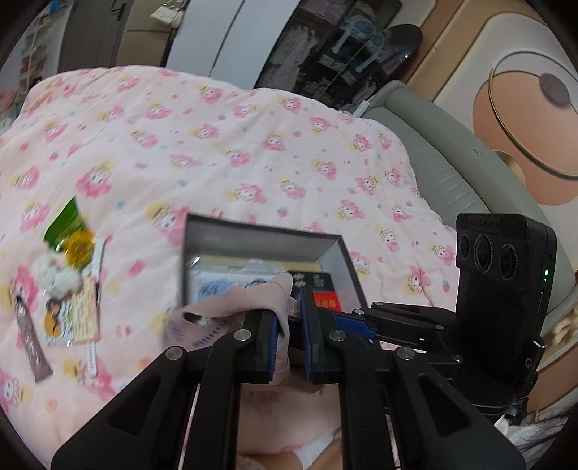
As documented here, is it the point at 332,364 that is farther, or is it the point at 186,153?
the point at 186,153

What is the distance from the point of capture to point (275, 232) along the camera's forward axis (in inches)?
15.15

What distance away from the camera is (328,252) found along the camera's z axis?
0.47 m

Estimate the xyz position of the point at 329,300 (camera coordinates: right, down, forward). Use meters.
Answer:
(0.081, 0.124, 0.416)

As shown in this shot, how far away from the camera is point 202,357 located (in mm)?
74

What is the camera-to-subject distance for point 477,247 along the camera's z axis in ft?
0.32

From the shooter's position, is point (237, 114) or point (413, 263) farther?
point (237, 114)

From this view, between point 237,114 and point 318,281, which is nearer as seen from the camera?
point 318,281

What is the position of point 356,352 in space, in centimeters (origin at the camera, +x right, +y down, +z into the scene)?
(2.5, 4.3, 7.2)

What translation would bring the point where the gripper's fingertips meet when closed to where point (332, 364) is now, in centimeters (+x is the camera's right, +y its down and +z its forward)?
(1.7, 1.2, -6.0)

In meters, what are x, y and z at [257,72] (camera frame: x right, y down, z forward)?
(-0.250, -1.333, 1.447)

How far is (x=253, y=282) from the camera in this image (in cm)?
36.5

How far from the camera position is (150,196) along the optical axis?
385 millimetres

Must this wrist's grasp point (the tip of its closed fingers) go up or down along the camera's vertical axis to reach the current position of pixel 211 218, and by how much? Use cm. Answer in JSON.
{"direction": "up", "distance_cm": 6.2}

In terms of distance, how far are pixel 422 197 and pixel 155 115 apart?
108.4cm

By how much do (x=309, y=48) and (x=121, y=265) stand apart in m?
1.98

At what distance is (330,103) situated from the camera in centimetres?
183.2

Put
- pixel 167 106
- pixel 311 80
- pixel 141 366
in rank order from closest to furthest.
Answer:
pixel 141 366 → pixel 167 106 → pixel 311 80

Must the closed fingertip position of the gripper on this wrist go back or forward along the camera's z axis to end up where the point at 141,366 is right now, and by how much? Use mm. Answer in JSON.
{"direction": "forward", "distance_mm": 89}

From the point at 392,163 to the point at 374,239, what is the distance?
44.1 cm

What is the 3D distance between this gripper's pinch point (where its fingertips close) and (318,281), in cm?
31.6

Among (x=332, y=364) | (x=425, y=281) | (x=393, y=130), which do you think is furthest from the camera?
(x=393, y=130)

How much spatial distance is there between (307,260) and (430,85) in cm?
140.8

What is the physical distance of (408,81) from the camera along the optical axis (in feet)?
3.62

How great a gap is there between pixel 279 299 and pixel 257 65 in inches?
75.65

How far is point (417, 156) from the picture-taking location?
0.91 meters

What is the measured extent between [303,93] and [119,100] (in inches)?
65.22
